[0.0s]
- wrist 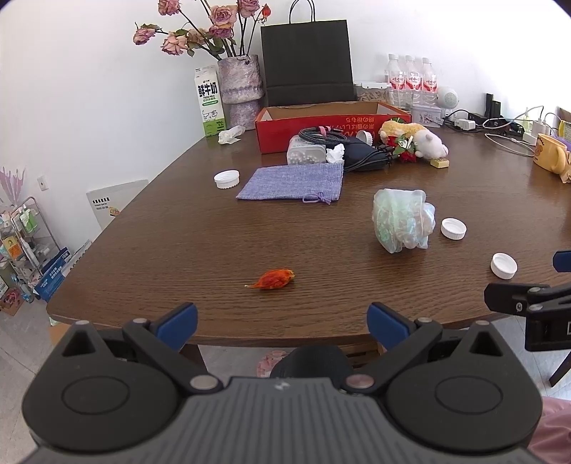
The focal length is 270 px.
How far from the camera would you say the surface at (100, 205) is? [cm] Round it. Approximately 112 cm.
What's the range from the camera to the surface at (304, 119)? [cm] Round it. Approximately 49 cm.
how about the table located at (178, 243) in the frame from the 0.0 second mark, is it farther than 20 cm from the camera Yes.
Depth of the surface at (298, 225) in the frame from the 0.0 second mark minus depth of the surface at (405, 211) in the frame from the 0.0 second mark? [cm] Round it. Approximately 9 cm.
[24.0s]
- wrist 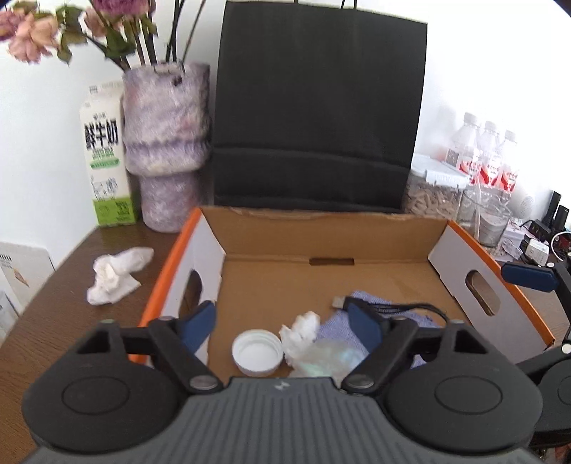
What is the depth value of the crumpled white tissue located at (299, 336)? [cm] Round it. Approximately 19 cm.
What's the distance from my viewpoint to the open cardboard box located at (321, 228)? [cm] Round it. Approximately 31 cm.
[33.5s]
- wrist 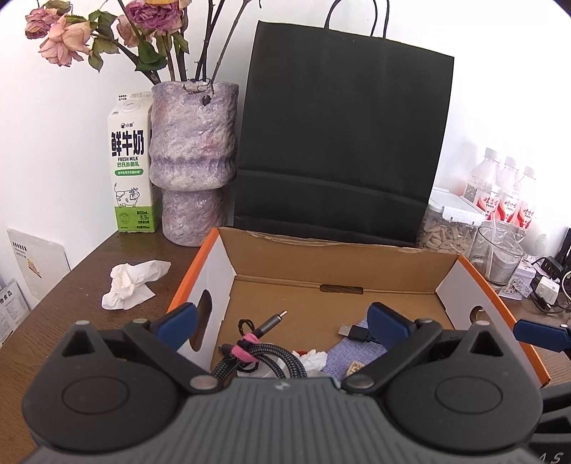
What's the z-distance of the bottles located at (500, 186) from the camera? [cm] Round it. Approximately 35 cm.
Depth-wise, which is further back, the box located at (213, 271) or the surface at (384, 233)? The surface at (384, 233).
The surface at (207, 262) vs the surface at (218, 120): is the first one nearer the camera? Yes.
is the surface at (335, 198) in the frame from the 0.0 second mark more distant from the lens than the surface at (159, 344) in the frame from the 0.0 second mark Yes.
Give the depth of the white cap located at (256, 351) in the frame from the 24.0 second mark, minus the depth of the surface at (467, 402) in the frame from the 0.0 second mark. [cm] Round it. 16 cm.
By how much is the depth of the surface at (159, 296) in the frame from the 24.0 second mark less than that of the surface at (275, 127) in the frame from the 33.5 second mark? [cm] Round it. 14 cm.
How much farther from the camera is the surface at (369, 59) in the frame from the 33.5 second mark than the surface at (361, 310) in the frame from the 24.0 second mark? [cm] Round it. 13 cm.
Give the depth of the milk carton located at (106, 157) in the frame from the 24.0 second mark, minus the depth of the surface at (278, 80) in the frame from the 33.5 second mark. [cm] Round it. 5 cm.
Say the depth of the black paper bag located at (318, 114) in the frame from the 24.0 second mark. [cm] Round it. Approximately 29 cm.
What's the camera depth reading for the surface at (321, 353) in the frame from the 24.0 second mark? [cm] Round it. Approximately 17 cm.
